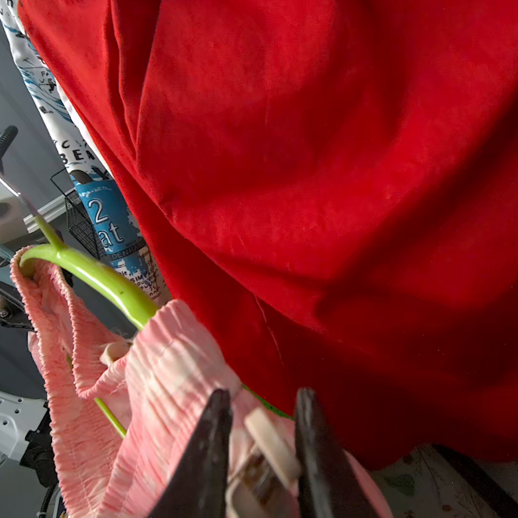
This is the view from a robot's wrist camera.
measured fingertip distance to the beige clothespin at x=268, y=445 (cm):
1.8
